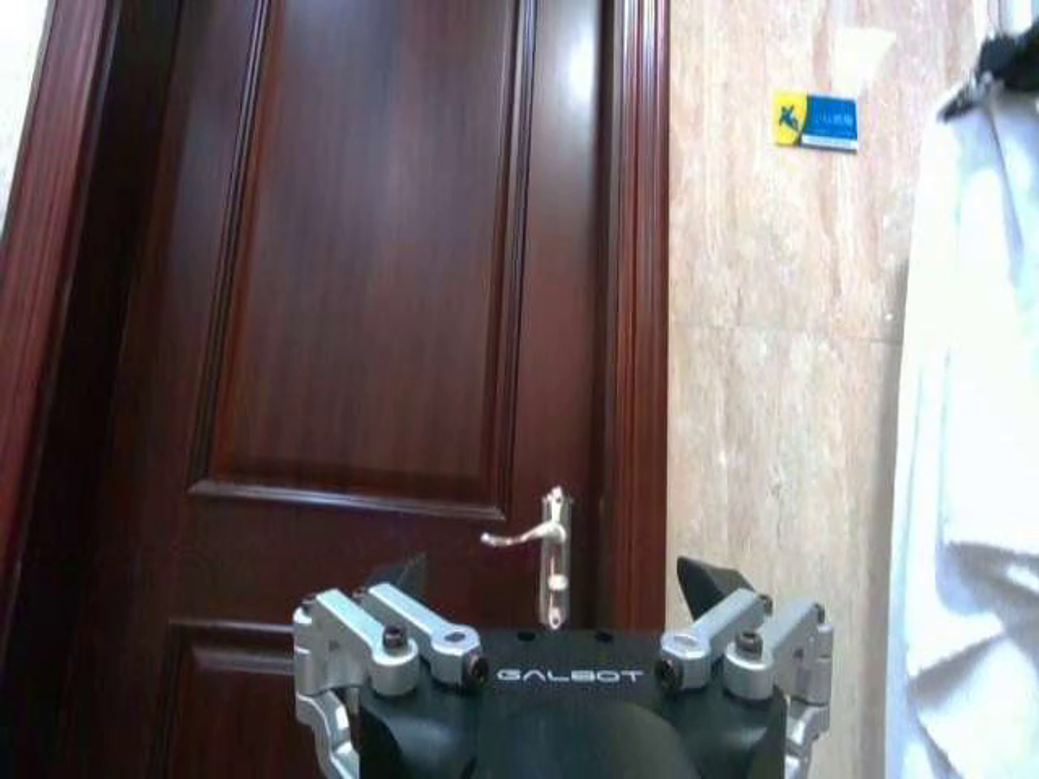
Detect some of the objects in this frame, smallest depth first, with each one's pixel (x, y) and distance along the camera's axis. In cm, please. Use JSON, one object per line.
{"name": "silver door handle", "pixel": [552, 533], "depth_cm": 69.4}
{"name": "blue and yellow sign", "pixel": [799, 119], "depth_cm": 74.3}
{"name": "dark red wooden door", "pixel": [361, 331], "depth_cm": 75.6}

